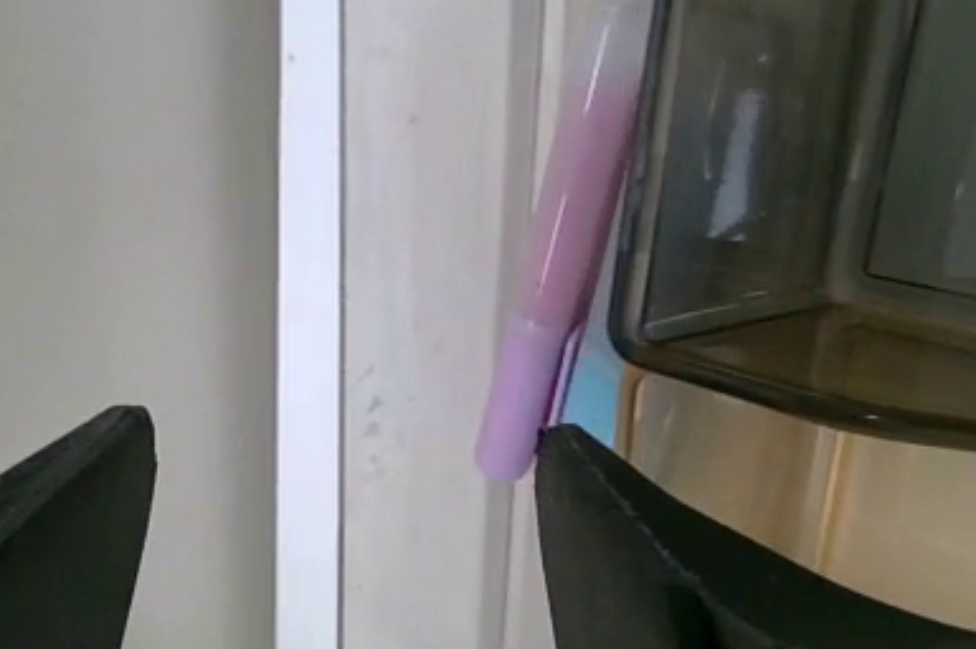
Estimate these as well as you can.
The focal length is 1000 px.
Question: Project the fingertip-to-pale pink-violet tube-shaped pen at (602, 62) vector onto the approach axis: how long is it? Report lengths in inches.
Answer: 3.8 inches.

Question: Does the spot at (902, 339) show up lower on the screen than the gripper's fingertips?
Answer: No.

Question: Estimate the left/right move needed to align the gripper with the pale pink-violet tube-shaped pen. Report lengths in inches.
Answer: Right 2.0 inches.

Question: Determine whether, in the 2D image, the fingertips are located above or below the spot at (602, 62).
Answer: Below.

